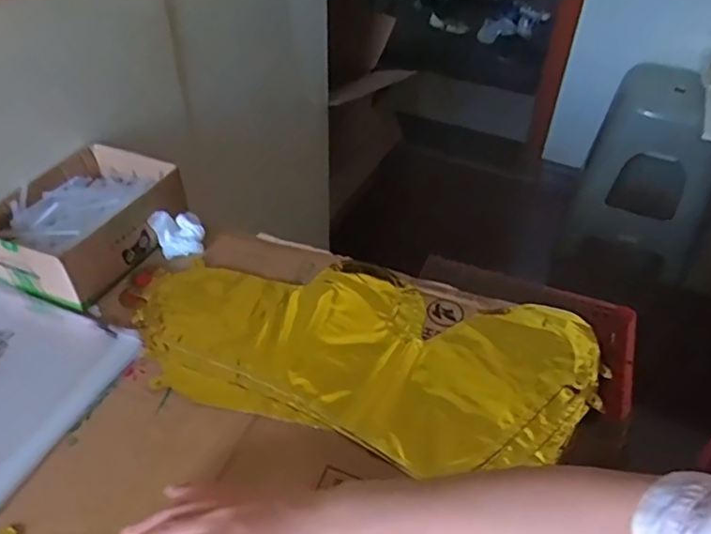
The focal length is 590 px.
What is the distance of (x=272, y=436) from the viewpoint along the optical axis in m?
0.494

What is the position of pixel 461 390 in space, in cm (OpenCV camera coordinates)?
(9.9, 11.5, 54.6)

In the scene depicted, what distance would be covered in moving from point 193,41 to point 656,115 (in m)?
1.506

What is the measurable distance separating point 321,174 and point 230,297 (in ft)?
2.925

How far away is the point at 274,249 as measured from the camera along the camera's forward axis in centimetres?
69.0

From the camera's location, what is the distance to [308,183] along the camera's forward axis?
1478 mm

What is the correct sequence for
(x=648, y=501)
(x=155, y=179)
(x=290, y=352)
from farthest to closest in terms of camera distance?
(x=155, y=179) → (x=290, y=352) → (x=648, y=501)

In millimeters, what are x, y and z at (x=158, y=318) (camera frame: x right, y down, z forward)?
(-199, 52, 597)

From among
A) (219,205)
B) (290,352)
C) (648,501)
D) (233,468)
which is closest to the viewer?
(648,501)

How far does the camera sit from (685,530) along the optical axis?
0.331 m

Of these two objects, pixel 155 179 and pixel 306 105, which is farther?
pixel 306 105

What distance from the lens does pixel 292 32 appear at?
4.109 ft

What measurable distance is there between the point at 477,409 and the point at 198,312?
0.973ft

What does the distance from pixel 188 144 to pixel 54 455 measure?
101.8cm

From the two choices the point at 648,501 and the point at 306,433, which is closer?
the point at 648,501

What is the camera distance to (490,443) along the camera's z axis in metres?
0.508

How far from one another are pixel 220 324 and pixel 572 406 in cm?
34.9

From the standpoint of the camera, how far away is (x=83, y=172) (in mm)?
708

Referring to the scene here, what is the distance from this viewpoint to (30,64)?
2.085 ft

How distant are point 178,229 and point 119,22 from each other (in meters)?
0.260

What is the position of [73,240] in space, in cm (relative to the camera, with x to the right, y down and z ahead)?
(-27.8, -2.6, 58.8)

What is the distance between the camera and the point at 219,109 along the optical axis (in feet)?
4.461

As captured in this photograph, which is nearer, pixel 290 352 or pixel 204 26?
pixel 290 352
